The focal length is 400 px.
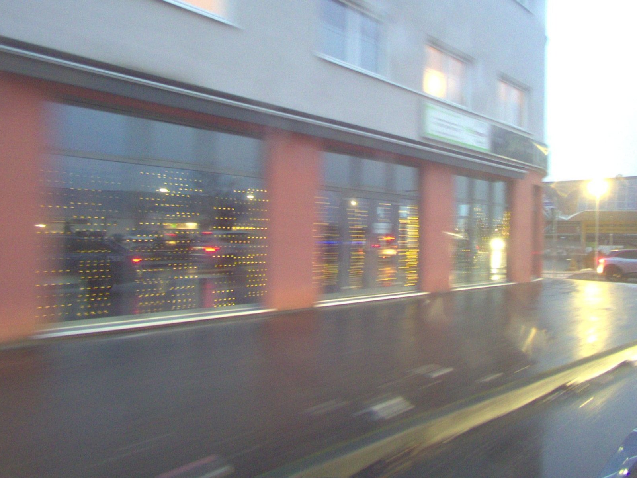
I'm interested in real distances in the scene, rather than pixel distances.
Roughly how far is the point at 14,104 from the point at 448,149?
781 centimetres

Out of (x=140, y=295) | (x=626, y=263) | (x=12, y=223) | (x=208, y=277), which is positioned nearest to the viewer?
(x=12, y=223)

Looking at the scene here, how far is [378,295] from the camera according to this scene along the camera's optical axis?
8130 mm

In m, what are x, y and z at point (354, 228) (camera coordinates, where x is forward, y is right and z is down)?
(7.73, 0.71, -0.20)

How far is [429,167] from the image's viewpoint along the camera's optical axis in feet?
29.1

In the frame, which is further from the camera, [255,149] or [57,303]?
[255,149]

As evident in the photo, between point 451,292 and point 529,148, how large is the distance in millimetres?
5260

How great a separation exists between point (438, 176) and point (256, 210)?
450cm

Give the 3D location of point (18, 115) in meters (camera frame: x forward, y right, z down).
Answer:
(4.57, -3.40, -1.35)

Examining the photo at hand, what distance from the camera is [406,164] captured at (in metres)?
10.1

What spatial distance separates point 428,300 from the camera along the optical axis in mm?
8829

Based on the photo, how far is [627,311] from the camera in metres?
7.05

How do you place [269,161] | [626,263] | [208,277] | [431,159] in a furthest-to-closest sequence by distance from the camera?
[626,263] > [431,159] > [269,161] > [208,277]

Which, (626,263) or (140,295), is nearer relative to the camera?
(140,295)

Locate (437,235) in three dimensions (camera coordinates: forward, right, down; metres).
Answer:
(9.07, 2.76, -0.08)

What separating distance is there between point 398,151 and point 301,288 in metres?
3.51

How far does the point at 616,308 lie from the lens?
7.31 meters

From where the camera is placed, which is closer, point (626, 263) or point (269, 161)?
point (269, 161)

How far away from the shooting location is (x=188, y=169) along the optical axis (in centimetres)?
588

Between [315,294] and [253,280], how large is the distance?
112 centimetres

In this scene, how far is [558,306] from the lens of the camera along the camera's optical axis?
7407mm

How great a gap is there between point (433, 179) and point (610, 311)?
418 centimetres

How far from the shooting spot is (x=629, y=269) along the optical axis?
1746cm
